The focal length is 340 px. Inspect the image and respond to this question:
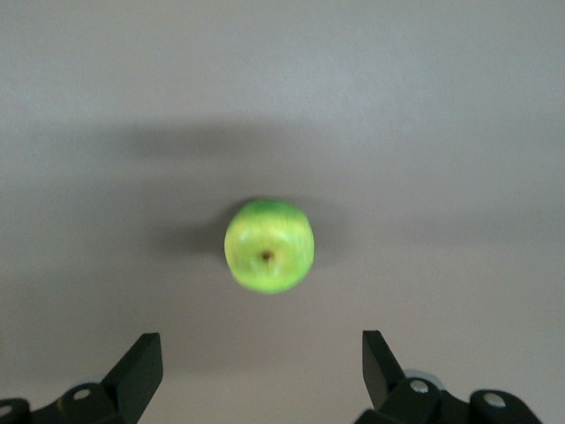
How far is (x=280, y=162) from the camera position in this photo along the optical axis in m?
0.32

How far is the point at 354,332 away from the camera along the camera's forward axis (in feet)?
1.24

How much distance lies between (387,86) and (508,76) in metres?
0.11

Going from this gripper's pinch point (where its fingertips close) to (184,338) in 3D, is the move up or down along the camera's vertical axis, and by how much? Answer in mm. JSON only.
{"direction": "down", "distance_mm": 78}

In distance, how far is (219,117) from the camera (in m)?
0.31

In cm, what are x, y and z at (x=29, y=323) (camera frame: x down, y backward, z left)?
(11.9, -36.6, 27.6)

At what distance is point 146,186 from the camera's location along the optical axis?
327mm

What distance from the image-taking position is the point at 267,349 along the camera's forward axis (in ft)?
1.25

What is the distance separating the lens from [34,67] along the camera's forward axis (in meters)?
0.30

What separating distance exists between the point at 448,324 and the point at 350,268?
132mm

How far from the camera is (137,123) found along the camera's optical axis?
0.31m

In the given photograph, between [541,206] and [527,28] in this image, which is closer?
[527,28]

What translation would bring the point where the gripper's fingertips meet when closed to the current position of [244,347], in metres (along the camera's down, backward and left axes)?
(0.090, -0.216, 0.034)

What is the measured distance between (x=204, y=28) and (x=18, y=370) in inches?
16.43

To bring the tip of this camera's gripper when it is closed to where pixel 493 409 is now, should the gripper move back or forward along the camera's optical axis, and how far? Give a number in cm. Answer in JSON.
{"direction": "back", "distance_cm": 7.2}

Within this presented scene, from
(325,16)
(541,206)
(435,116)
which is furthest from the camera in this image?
(541,206)

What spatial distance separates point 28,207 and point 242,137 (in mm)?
221

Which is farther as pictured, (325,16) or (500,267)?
(500,267)

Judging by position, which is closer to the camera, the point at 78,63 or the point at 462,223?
the point at 78,63

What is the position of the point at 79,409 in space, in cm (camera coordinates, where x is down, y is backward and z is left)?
(5.6, -9.6, 5.8)

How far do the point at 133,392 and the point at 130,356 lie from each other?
0.01 meters

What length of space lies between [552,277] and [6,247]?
568 mm

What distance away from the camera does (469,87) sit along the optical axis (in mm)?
306

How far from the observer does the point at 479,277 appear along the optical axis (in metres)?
0.36

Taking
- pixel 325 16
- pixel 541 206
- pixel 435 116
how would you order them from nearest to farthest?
pixel 325 16 → pixel 435 116 → pixel 541 206

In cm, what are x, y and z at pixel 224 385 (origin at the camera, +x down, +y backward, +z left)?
(19.9, -39.3, 6.9)

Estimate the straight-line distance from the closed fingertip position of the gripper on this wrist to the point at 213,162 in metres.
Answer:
0.20
